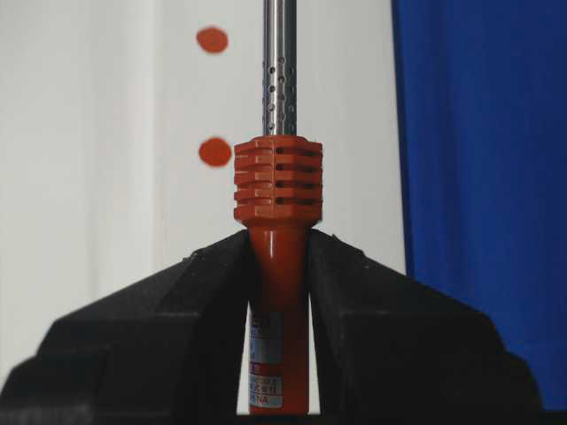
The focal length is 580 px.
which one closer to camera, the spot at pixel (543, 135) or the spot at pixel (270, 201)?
The spot at pixel (270, 201)
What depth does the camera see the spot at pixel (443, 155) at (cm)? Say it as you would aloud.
Thirty-five centimetres
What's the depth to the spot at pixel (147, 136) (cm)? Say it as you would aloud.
Thirty-three centimetres
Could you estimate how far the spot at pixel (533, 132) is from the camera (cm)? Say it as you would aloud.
Thirty-six centimetres
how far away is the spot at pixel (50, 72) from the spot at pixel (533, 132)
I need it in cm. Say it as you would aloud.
Twenty-nine centimetres
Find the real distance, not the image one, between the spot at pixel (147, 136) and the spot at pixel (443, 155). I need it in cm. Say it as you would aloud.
Eighteen centimetres
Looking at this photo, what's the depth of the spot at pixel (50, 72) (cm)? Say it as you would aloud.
Thirty-two centimetres
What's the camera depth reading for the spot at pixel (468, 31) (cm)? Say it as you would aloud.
Thirty-six centimetres
